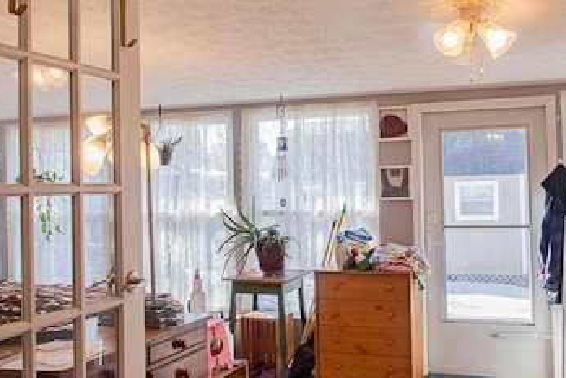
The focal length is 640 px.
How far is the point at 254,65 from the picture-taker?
12.6 ft

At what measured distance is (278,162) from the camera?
17.2ft

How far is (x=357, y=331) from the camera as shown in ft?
14.7

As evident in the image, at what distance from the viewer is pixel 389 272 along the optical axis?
436 centimetres

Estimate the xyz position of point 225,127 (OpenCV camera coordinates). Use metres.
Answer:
(-0.49, -0.53, 5.51)

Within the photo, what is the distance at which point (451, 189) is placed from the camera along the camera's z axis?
4.76 m

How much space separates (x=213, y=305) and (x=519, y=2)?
3892 mm

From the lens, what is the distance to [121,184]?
1816 mm

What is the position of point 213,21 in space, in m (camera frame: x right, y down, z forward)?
(-0.31, -0.75, 2.89)

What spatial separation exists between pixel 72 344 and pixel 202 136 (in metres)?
4.00

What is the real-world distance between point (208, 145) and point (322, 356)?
2058 mm

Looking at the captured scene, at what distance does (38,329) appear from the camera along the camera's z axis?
156cm

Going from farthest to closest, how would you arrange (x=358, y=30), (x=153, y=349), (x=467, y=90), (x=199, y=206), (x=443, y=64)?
1. (x=199, y=206)
2. (x=467, y=90)
3. (x=443, y=64)
4. (x=358, y=30)
5. (x=153, y=349)

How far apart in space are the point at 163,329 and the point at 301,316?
2.58m

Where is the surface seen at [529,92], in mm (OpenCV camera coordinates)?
(1804, -708, 4503)

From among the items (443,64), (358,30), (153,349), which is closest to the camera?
(153,349)

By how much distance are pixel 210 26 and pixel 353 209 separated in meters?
2.41

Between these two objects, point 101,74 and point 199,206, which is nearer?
point 101,74

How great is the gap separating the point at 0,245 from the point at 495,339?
3.97m

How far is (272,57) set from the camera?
3.61m

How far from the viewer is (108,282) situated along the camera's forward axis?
5.87 ft

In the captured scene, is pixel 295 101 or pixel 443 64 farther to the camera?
pixel 295 101
